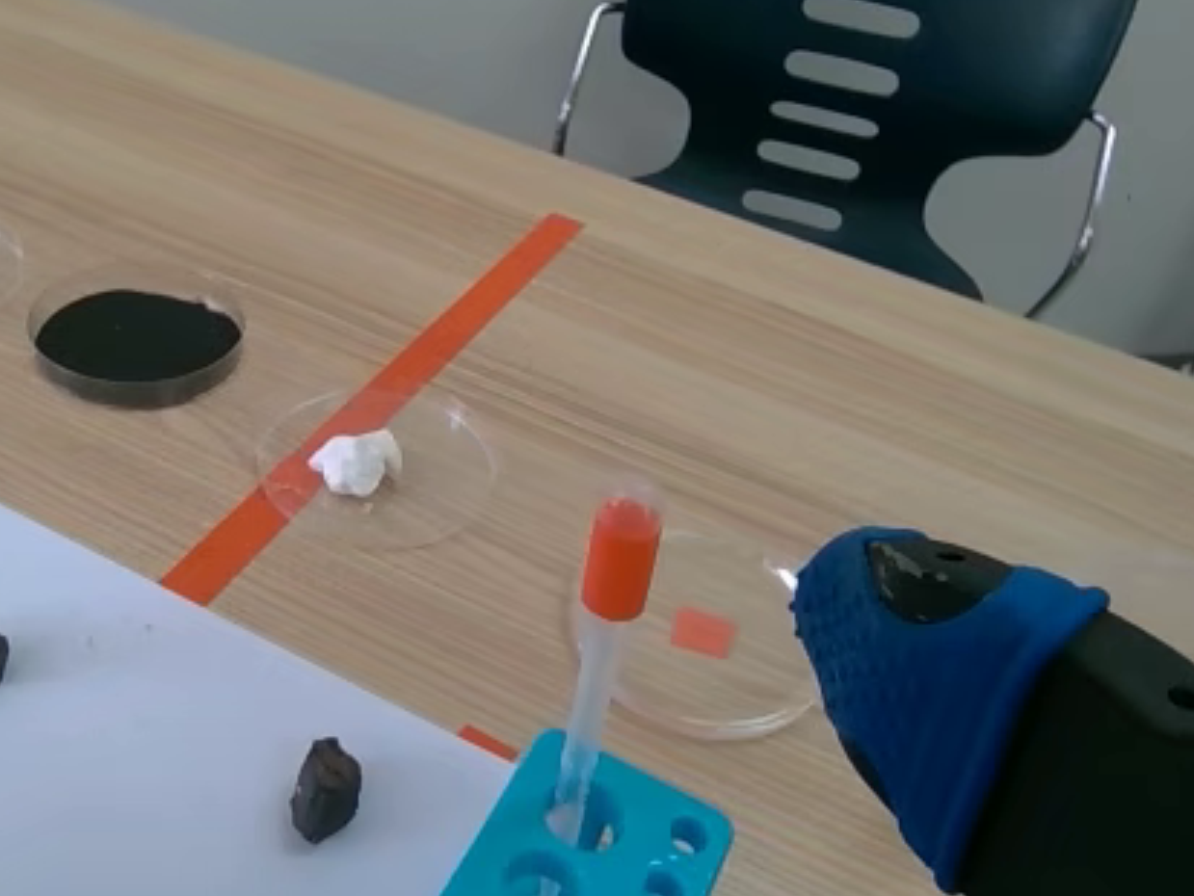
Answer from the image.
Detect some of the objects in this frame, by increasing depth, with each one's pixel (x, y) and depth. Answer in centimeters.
- plastic tube with orange cap: [623, 547], 20.3 cm
- dark rock: [328, 790], 31.4 cm
- clear petri dish: [715, 651], 39.2 cm
- clear petri dish: [449, 475], 44.2 cm
- petri dish with black powder: [125, 333], 47.6 cm

